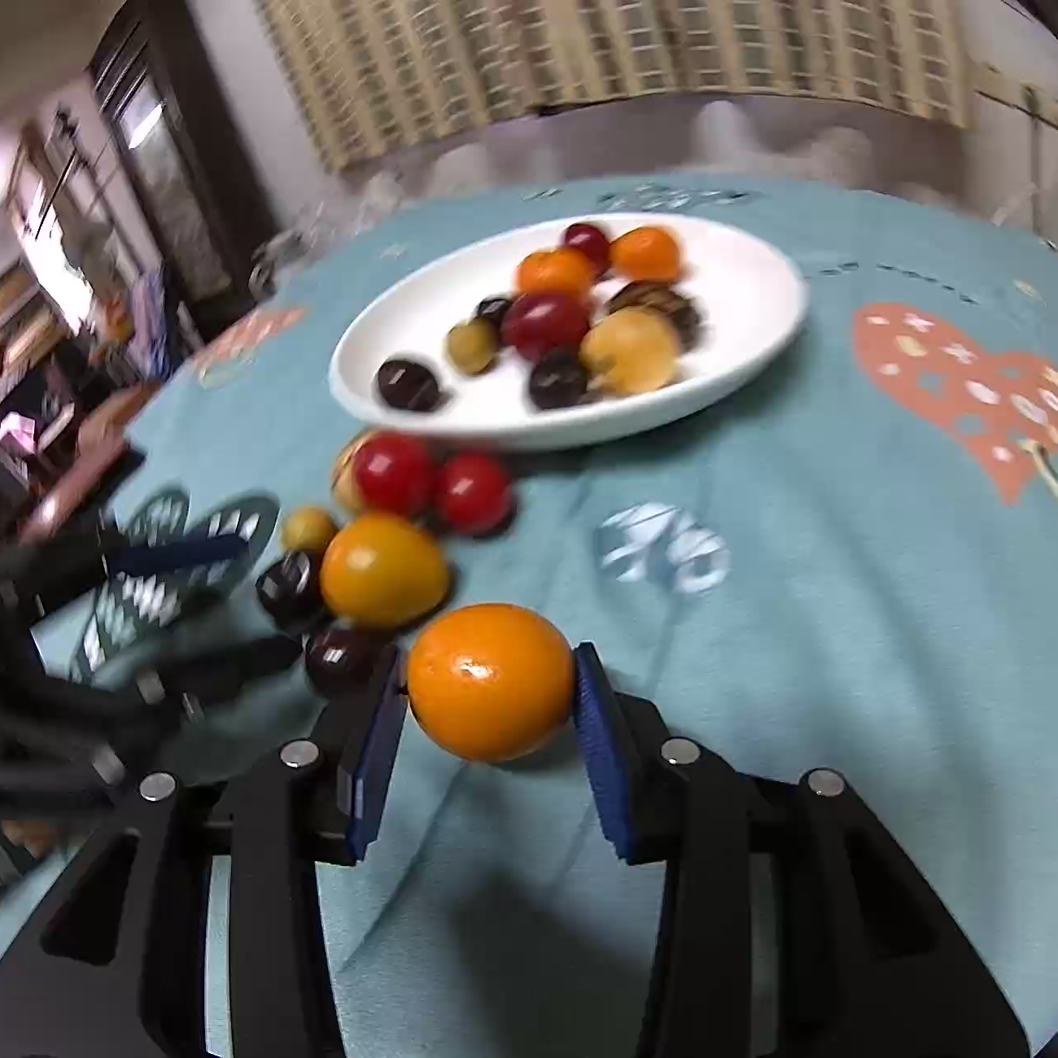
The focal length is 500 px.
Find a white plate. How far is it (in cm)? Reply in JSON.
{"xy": [749, 291], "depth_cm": 22.0}
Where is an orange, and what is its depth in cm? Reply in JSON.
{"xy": [491, 677], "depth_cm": 9.8}
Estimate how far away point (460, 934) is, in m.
0.10
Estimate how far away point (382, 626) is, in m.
0.16
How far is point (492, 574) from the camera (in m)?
0.17
